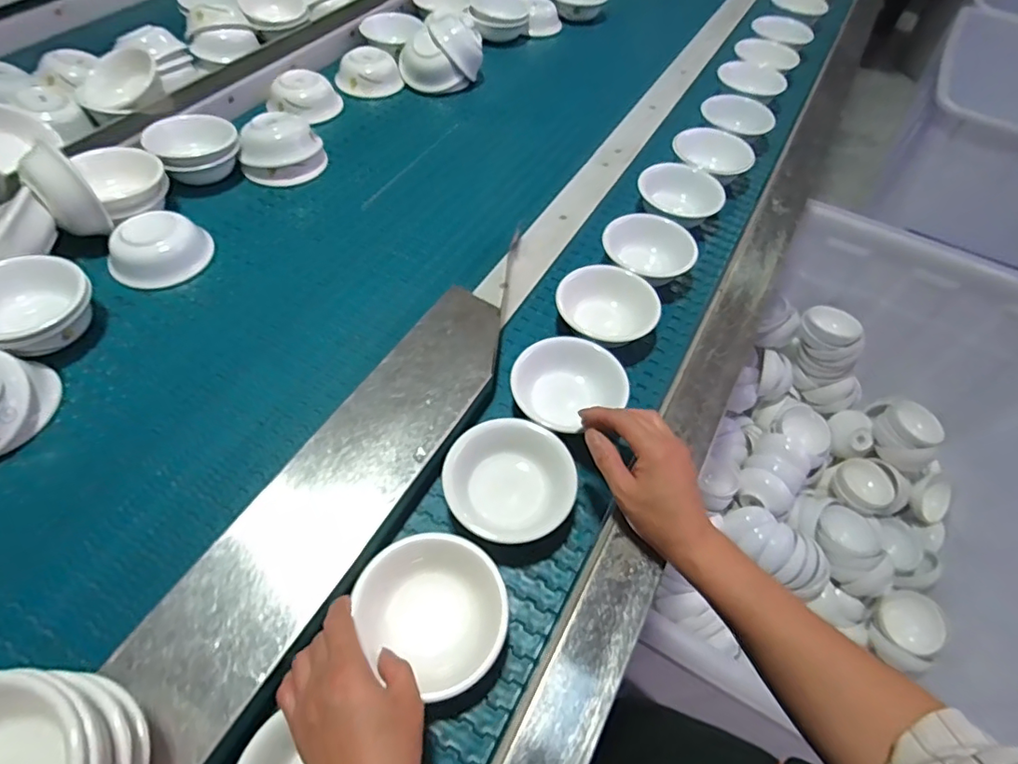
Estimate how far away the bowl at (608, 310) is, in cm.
60.8
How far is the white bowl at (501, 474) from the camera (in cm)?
47.6
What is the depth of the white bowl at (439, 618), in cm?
41.3
